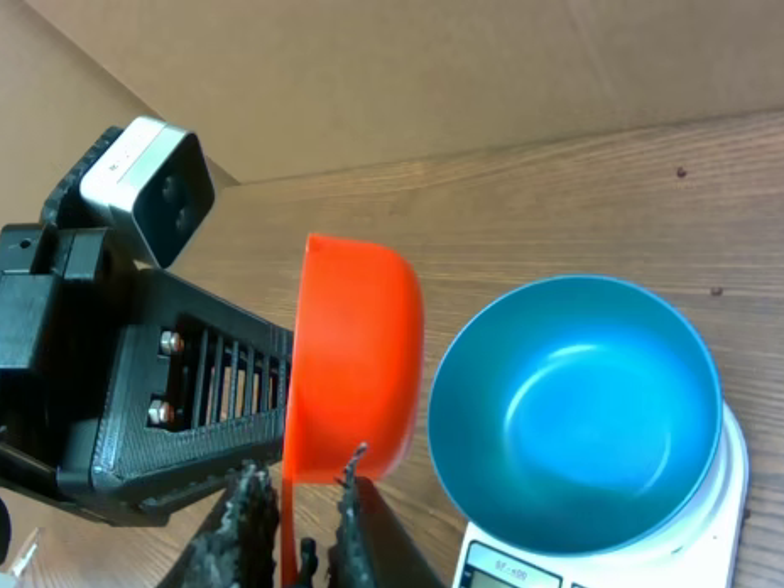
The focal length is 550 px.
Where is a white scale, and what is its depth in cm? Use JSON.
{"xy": [669, 571], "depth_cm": 30.6}
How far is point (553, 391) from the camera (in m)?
0.38
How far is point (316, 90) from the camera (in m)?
0.64
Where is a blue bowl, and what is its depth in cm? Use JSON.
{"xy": [577, 397], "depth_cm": 37.0}
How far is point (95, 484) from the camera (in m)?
0.14
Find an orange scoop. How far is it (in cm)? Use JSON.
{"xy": [355, 381], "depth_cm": 11.8}
